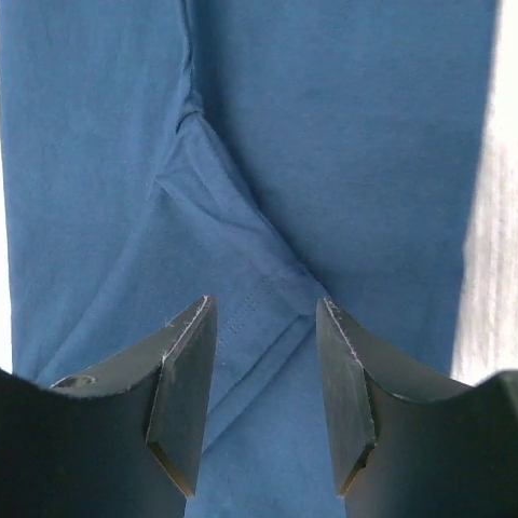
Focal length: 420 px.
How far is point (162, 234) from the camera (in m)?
0.210
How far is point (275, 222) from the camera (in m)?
0.205
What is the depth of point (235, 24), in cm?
19.4
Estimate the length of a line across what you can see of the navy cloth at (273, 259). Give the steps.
Real size ≈ 24.0 cm
Opposite edges: (9, 259), (462, 259)
Apparent size = 462 - 9 = 453 px
